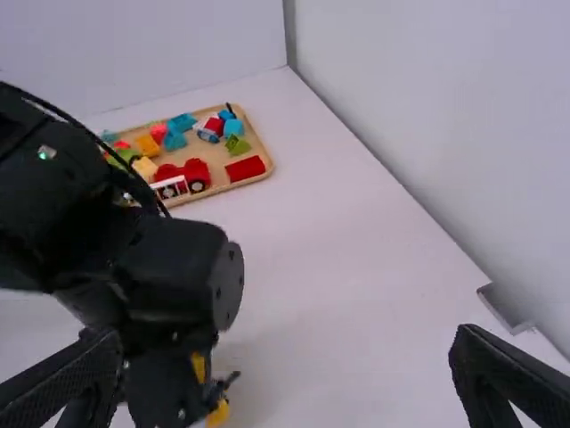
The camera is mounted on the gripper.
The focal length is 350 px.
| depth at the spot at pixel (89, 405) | 8 centimeters |
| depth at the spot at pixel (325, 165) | 63 centimeters |
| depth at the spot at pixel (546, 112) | 35 centimeters |
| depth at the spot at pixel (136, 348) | 23 centimeters |
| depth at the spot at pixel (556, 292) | 40 centimeters |
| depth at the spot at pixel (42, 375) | 7 centimeters |
